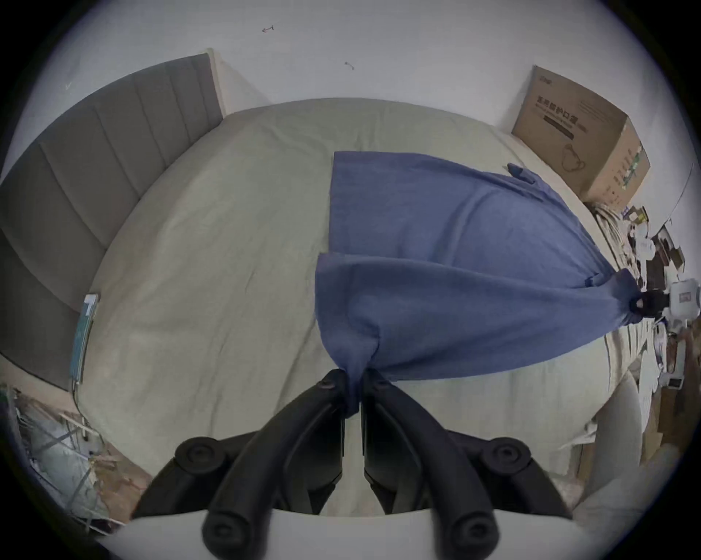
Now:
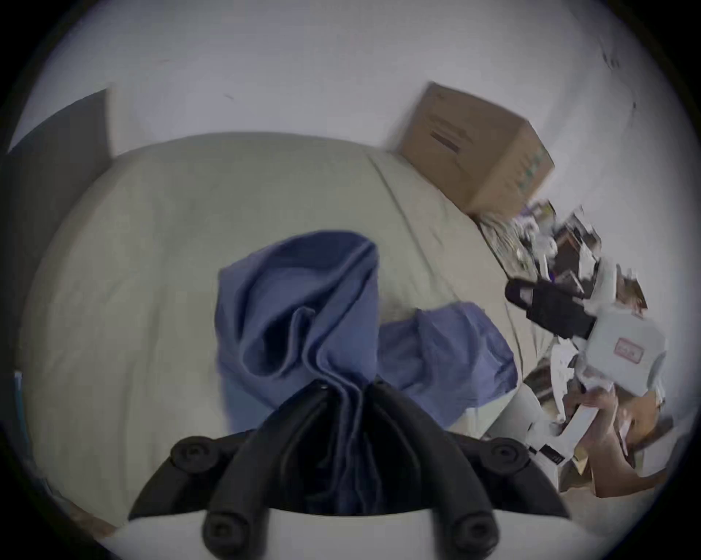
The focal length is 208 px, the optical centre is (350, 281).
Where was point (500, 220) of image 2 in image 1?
[611, 213]
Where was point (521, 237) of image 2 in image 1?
[628, 235]
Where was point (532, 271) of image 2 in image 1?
[635, 270]
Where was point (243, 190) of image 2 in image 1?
[406, 141]
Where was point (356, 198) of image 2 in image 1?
[504, 167]
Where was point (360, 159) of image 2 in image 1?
[488, 134]
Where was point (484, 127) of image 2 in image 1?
[593, 118]
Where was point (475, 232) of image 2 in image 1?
[592, 220]
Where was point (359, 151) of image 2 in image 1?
[482, 127]
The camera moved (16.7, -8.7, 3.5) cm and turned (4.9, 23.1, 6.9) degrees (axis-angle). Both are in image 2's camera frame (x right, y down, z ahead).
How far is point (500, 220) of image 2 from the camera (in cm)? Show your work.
Same point in image 1: (611, 213)
Lens distortion: too large to triangulate
Depth ≈ 65.5 cm
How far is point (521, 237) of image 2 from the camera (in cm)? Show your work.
Same point in image 1: (628, 235)
Lens distortion: too large to triangulate
Depth ≈ 64.3 cm
